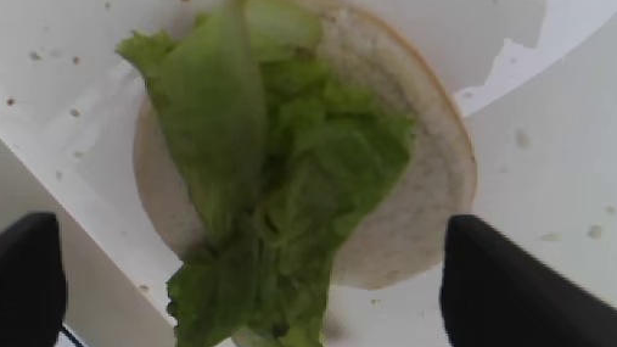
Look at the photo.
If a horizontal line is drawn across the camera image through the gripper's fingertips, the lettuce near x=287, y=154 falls above it.
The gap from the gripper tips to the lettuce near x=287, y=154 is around 2.4 cm.
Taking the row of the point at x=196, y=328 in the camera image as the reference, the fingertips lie above it.
